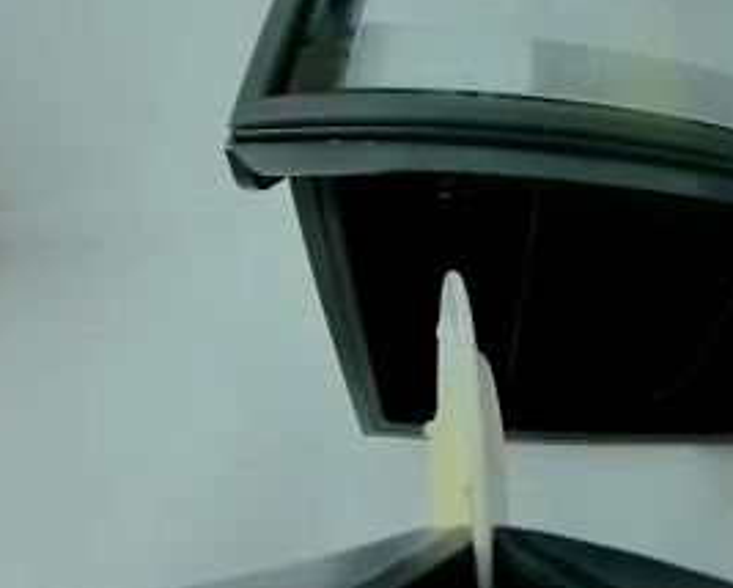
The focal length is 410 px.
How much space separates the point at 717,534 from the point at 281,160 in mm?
648

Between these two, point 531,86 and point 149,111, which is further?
point 149,111

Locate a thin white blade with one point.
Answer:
(468, 441)

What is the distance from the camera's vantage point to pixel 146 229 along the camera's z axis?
113.3 centimetres

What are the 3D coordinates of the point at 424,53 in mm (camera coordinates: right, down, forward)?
(28, -148, 240)

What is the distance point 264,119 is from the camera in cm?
20.8

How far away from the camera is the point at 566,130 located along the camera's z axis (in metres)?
0.171

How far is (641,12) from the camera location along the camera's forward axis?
0.738 feet

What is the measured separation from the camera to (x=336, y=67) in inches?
9.38

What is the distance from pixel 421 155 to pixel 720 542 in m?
0.606

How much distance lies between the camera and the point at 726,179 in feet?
0.513

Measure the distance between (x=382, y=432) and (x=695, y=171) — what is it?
0.443 meters

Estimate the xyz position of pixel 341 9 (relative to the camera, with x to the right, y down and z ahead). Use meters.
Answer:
(-0.024, -0.178, 0.245)

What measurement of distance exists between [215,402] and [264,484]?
189mm

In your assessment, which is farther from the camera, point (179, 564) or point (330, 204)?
point (179, 564)

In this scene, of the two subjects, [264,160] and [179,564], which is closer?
[264,160]

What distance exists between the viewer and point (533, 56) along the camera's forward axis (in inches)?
8.98

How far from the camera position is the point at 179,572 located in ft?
1.702
